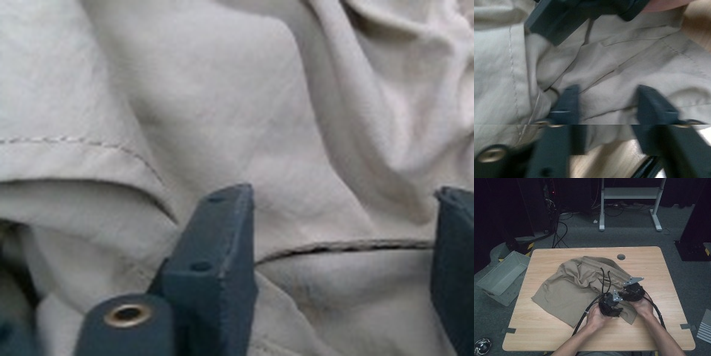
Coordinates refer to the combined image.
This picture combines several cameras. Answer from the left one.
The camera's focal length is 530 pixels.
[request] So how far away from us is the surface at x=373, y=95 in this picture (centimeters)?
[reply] 13.9 cm
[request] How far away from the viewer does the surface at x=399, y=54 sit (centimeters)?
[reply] 15.8 cm
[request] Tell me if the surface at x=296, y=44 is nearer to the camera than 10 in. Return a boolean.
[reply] True
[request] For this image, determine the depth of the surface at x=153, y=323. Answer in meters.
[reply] 0.067 m
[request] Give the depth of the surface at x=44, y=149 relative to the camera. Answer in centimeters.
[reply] 9.1 cm
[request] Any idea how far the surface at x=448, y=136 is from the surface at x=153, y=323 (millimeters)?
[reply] 102 mm
